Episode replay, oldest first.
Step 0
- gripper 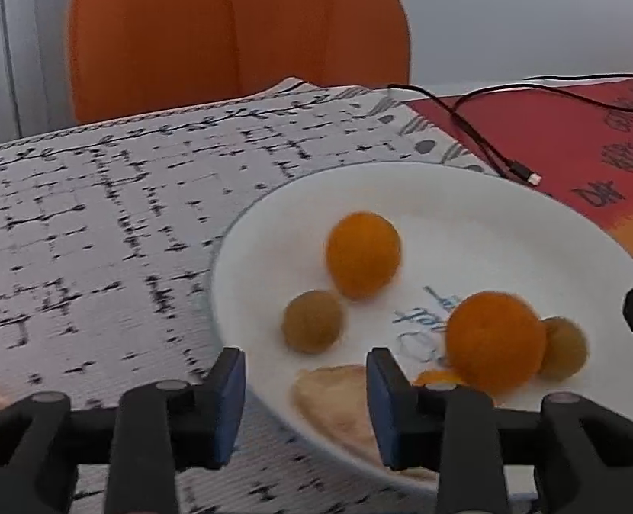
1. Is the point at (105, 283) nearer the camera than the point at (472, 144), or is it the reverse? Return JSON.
{"value": "point at (105, 283)"}
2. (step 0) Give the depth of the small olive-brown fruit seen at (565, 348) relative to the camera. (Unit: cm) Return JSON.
{"value_cm": 22.7}
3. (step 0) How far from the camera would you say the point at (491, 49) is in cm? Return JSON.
{"value_cm": 99.7}
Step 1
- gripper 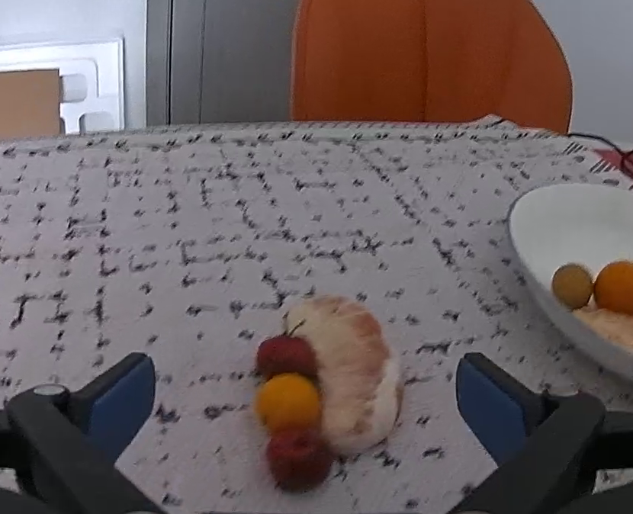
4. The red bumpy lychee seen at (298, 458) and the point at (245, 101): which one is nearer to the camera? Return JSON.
{"value": "red bumpy lychee seen at (298, 458)"}
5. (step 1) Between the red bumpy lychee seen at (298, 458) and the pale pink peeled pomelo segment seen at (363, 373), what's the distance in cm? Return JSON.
{"value_cm": 5.5}
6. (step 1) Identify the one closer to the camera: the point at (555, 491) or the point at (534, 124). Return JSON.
{"value": "point at (555, 491)"}
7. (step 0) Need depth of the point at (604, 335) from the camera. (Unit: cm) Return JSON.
{"value_cm": 24.3}
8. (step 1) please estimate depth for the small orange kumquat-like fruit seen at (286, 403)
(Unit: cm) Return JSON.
{"value_cm": 21.7}
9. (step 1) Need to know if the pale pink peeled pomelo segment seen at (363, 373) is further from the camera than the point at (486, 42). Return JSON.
{"value": false}
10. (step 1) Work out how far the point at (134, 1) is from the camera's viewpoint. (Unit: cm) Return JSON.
{"value_cm": 145.9}
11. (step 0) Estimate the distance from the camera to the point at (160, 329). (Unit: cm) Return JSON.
{"value_cm": 25.2}
